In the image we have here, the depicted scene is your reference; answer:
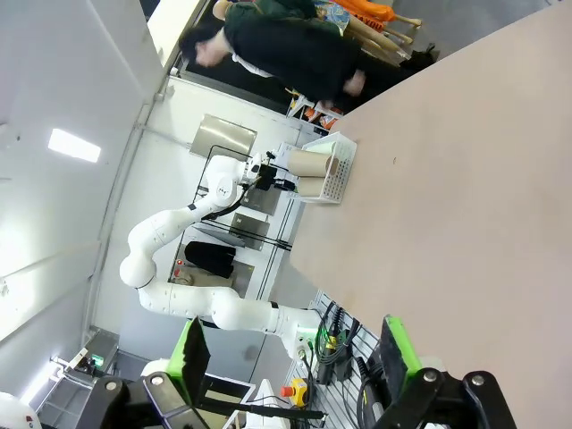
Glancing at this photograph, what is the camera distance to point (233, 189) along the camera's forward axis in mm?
1097

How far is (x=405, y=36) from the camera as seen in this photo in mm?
2600

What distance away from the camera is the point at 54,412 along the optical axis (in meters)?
2.041

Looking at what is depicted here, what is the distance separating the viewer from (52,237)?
2327 millimetres

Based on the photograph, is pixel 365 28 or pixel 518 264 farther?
pixel 365 28

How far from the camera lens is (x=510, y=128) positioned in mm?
381

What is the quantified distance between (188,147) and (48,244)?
2.177 metres

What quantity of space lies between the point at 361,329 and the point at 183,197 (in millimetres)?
3535

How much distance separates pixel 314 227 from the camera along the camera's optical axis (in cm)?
107.5

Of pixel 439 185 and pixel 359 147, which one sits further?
pixel 359 147

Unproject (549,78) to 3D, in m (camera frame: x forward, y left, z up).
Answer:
(0.313, -0.362, 0.203)

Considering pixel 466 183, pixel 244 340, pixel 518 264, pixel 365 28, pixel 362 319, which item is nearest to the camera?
pixel 518 264

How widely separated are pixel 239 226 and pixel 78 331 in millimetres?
2576

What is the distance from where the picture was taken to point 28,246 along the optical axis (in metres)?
1.936

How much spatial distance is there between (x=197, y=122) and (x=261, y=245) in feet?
5.945

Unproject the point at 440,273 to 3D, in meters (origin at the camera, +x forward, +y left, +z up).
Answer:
(0.456, -0.230, -0.077)

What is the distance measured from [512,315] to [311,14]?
2259mm

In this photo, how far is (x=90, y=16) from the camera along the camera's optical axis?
1.674 meters

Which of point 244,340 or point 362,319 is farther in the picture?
point 244,340

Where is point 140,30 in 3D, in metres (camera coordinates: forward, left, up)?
(2.576, 1.474, 1.909)

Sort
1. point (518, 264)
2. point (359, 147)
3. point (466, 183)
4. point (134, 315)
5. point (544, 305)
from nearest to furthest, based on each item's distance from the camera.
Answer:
point (544, 305) → point (518, 264) → point (466, 183) → point (359, 147) → point (134, 315)

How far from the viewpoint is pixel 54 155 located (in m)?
2.020

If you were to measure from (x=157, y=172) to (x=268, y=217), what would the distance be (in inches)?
61.23
